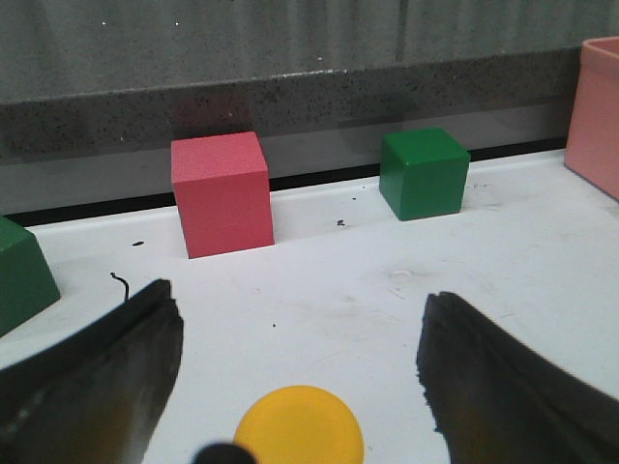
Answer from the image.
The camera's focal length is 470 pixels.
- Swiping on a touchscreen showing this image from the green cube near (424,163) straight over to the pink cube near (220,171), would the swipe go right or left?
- Left
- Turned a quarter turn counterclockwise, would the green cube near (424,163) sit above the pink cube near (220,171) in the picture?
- Yes
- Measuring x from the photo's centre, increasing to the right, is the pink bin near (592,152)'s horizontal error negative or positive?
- Positive
